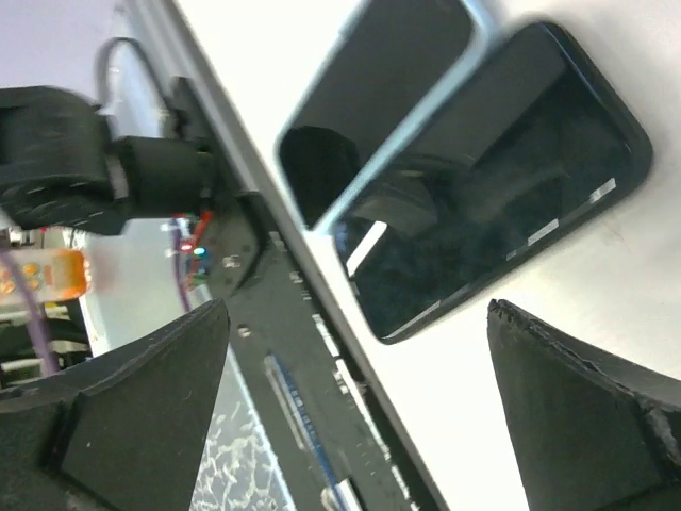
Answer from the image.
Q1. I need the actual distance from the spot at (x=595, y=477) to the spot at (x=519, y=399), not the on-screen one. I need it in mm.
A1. 38 mm

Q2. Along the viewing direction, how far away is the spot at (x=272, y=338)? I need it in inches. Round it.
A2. 13 in

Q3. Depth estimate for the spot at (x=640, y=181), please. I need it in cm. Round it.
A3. 14 cm

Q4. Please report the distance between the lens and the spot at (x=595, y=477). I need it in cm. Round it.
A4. 8 cm

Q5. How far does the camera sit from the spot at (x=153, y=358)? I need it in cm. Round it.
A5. 10 cm

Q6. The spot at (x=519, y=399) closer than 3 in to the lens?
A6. no

